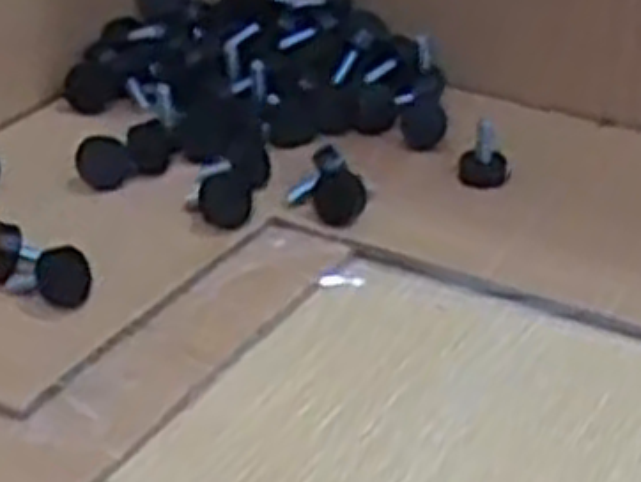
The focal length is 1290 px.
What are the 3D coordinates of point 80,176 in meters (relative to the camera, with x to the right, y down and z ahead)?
(-0.119, -0.032, 0.674)

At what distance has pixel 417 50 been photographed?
739 millimetres

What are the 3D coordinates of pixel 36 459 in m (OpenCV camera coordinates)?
(-0.109, 0.085, 0.508)

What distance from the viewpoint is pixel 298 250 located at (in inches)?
24.86

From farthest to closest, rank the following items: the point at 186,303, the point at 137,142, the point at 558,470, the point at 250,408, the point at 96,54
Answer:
1. the point at 96,54
2. the point at 137,142
3. the point at 186,303
4. the point at 250,408
5. the point at 558,470

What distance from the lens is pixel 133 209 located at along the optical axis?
0.66 m

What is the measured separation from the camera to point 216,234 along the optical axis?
63.1cm

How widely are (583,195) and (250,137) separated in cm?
18.0

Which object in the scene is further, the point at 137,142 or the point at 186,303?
the point at 137,142

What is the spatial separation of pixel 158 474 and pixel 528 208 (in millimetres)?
237

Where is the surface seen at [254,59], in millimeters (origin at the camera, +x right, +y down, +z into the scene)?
(-36, -101, 744)

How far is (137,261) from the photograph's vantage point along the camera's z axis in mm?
617

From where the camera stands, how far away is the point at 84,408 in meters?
0.53

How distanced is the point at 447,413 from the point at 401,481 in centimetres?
4.4

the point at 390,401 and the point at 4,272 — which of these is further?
the point at 4,272

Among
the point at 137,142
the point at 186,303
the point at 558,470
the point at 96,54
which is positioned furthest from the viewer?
the point at 96,54

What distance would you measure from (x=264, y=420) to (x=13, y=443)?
0.10 m

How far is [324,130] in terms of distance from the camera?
724mm

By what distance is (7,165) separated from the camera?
687mm

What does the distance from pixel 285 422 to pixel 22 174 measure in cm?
22.8

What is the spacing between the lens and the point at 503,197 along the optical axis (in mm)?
649

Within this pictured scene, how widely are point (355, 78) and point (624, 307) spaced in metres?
0.23

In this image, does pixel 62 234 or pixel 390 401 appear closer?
pixel 390 401
